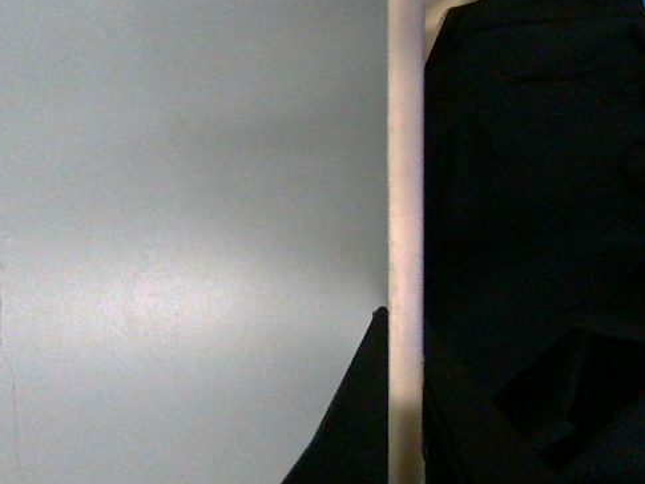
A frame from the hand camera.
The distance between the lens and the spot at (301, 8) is 33.9 cm.
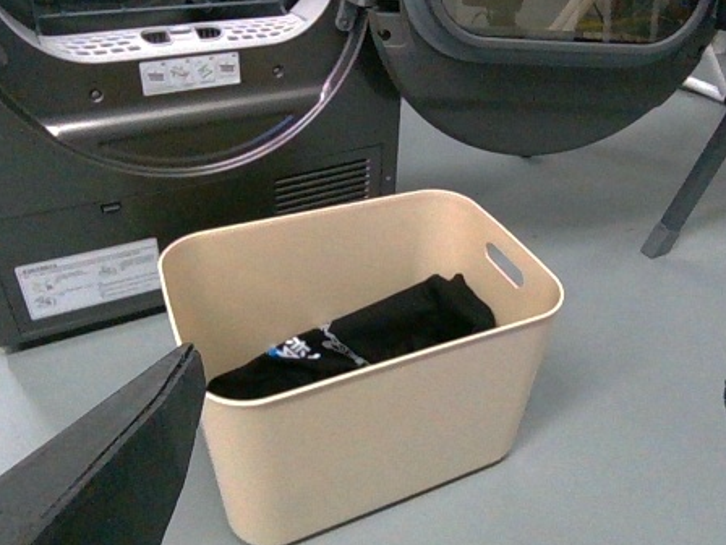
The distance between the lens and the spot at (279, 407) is 52.0 cm.
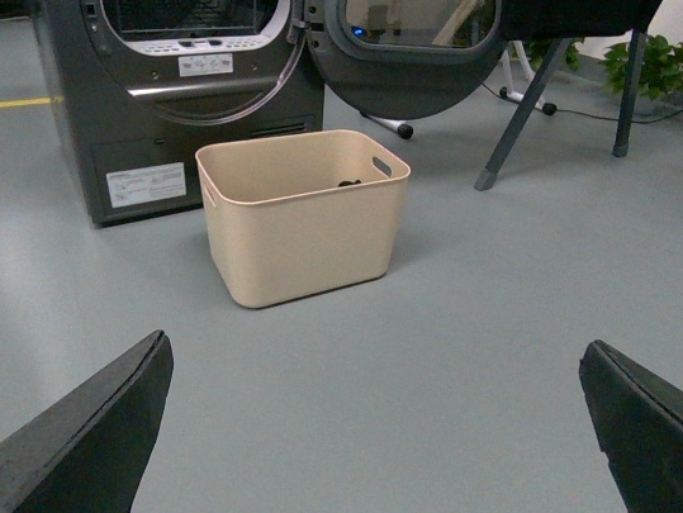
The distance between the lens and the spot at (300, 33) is 116.3 cm.
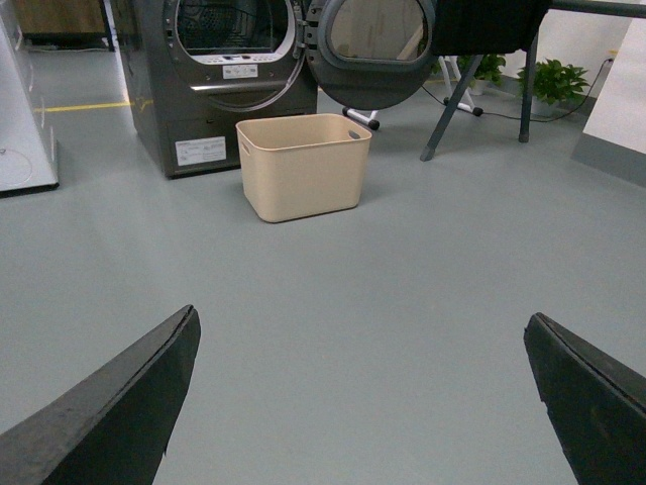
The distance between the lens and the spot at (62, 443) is 5.9 cm.
